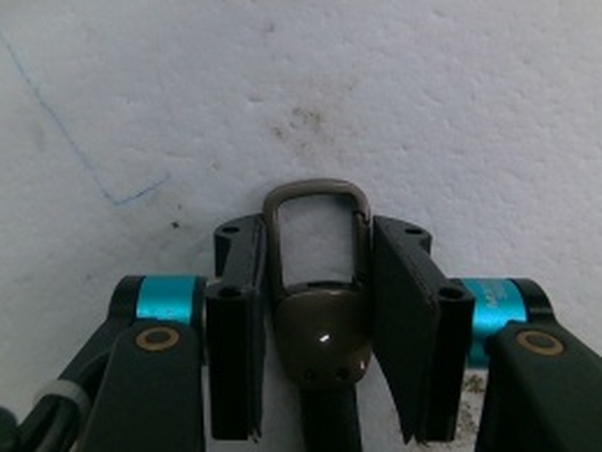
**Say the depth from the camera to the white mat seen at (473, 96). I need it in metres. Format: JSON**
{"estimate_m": 0.104}

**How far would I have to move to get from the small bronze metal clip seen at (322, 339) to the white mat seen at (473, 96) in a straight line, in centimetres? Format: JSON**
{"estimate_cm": 5.8}

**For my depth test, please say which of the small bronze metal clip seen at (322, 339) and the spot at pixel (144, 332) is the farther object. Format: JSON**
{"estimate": "small bronze metal clip seen at (322, 339)"}

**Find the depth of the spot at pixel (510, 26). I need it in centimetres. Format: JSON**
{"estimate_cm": 10.2}

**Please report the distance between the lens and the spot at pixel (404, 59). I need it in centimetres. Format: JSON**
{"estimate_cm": 10.1}

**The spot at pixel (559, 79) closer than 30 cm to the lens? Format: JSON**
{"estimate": true}

